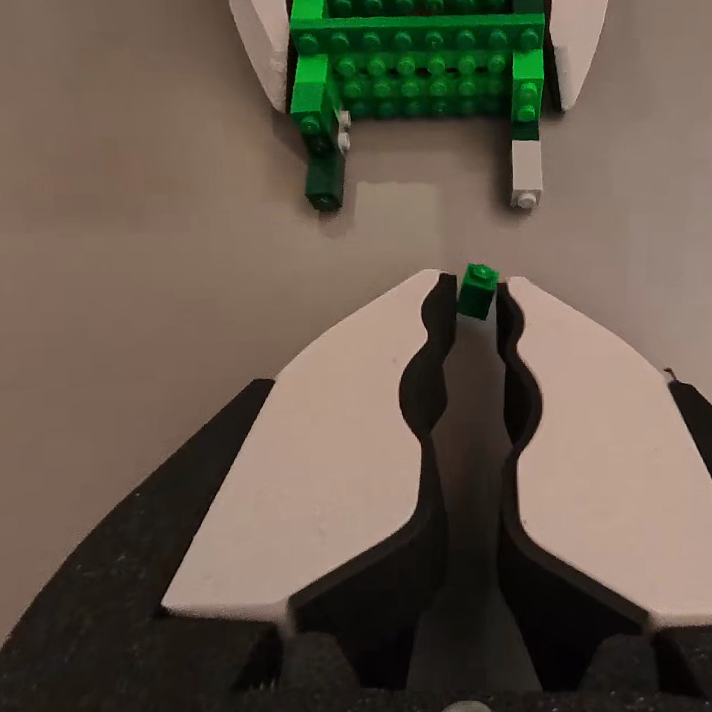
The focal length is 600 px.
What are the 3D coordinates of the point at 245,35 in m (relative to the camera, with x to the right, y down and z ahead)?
(-0.027, -0.088, 0.167)

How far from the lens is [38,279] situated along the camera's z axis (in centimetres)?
18.4

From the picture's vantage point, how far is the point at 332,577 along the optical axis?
6.9 centimetres

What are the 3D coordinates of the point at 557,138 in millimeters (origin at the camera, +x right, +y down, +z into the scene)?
(61, -65, 165)

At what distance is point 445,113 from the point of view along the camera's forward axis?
171mm

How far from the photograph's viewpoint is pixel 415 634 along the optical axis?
137 millimetres

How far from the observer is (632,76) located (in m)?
0.17

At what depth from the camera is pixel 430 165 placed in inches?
6.73

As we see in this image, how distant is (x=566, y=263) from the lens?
15.4cm

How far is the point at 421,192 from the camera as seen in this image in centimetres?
16.9

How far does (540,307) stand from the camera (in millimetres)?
108
